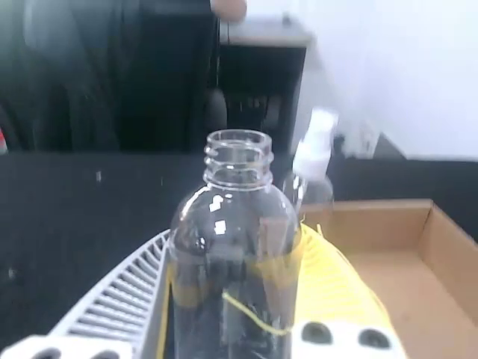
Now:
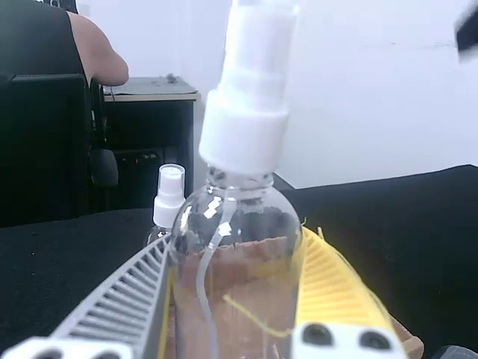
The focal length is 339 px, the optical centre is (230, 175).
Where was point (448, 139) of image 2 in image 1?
out of view
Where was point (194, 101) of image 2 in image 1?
[306, 49]
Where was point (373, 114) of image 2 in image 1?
out of view
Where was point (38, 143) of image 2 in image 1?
[166, 77]
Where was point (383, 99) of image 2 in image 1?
out of view
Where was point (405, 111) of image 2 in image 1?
out of view
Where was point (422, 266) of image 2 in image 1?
out of view
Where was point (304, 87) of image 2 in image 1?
[444, 40]
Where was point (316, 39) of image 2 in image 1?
out of view
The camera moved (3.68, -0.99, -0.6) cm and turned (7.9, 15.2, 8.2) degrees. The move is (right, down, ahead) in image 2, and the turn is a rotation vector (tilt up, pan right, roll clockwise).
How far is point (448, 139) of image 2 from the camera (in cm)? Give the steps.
Match in image 1: out of view, so can't triangulate
Depth ≈ 78.4 cm
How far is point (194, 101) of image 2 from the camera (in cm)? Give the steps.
Match in image 1: (306, 49)
Lens distortion: small
Corrected for the turn = (306, 49) rotated by (-7.9, -15.2, -8.2) degrees = (199, 99)
Shift in x = 199 - 194 = 5 px, too small to triangulate
Depth ≈ 191.4 cm
